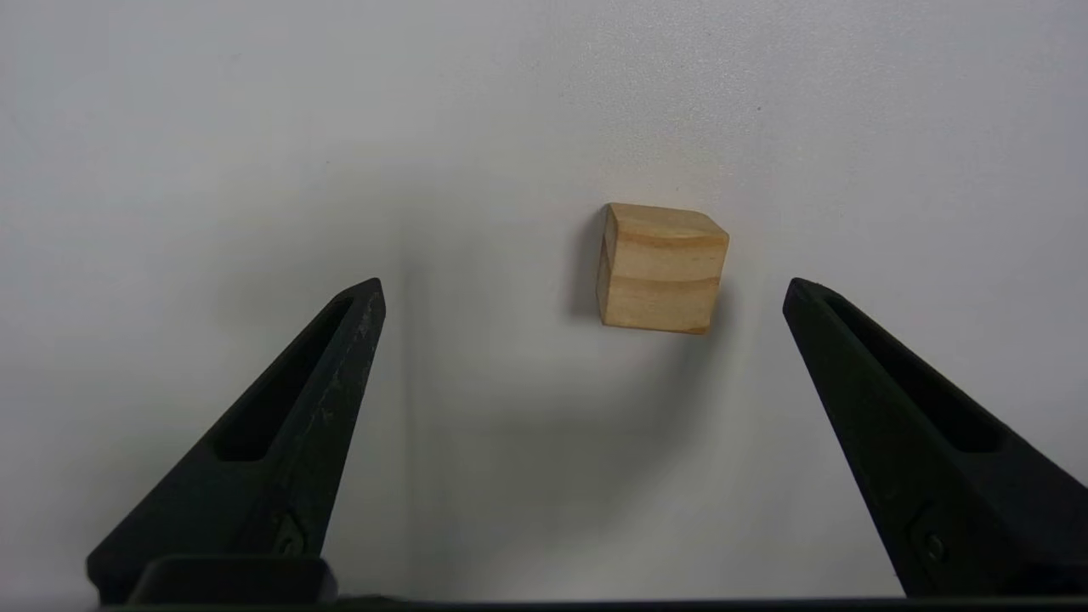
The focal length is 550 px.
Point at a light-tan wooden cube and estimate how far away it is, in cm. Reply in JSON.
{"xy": [662, 268], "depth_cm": 12.4}
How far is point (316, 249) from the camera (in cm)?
14.7
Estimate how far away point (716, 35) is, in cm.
12.7
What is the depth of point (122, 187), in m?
0.142
